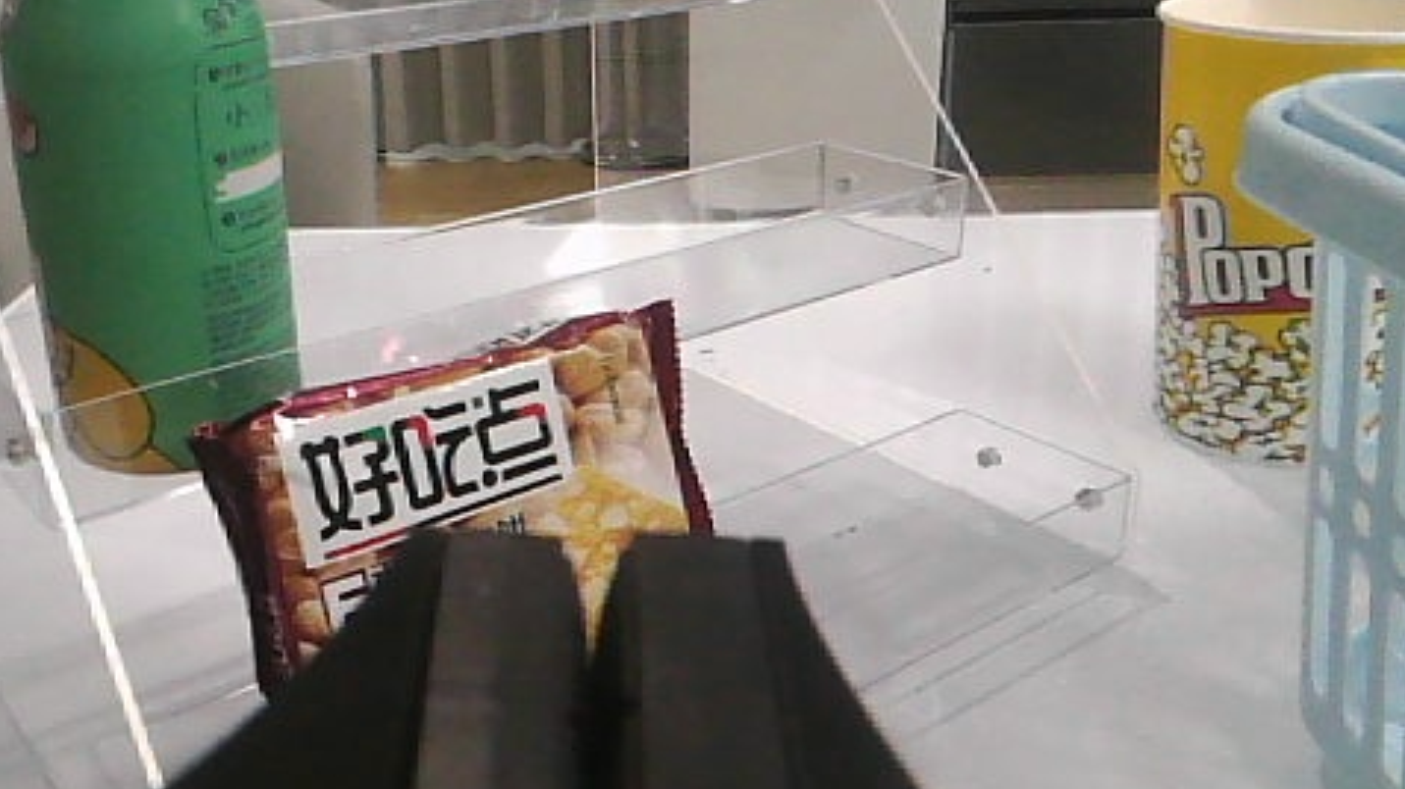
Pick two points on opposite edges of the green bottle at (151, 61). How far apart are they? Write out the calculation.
Actual size ≈ 6.5 cm
Edge pixels: (0, 80), (269, 48)
Apparent size = √((269 − 0)² + (80 − 48)²) = 271 px
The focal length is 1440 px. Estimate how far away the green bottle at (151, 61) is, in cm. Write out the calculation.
Depth = focal length × actual size / apparent size = 1440 × 6.5 / 271 = 34.5 cm
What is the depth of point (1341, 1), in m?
0.602
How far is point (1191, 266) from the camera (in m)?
0.587
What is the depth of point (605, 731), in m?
0.093
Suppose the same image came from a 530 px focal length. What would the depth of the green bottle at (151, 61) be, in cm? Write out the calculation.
Depth = focal length × actual size / apparent size = 530 × 6.5 / 271 = 12.7 cm
